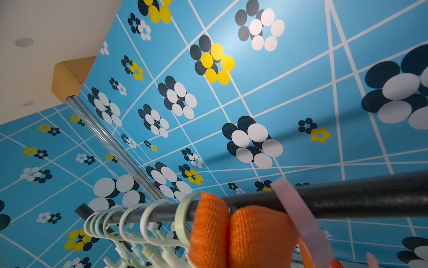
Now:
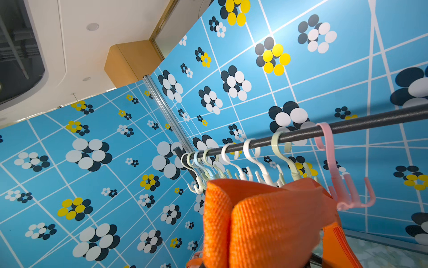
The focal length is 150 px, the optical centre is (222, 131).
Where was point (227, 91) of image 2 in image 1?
[170, 108]
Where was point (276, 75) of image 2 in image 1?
[221, 85]
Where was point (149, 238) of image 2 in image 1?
out of view
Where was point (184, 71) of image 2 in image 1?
[116, 87]
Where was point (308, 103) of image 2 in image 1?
[266, 117]
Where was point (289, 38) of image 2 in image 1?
[227, 35]
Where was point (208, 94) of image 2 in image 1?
[149, 113]
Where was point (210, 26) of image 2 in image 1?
[131, 27]
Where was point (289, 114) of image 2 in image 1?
[246, 131]
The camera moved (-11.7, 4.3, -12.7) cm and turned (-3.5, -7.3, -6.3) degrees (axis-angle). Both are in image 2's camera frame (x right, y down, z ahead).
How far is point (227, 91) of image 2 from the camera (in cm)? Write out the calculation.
Match in image 1: (170, 108)
Lens distortion: small
With the camera's turn undone = (170, 108) rotated by (3.5, 7.3, 6.3) degrees = (193, 95)
Shift in x = 193 - 227 = -34 px
Pixels from centre = 193 - 222 = -29 px
Depth = (focal length * move right - pixels from centre * move ahead) / shift = (150 * (-11.7) - (-29) * (-12.7)) / (-34) = (-1755 - 368.3) / (-34) = -2123.3 / (-34) = 62.5 cm
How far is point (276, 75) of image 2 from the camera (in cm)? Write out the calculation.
Match in image 1: (221, 85)
Lens distortion: small, but non-square pixels can throw off triangulation
Depth ≈ 48.6 cm
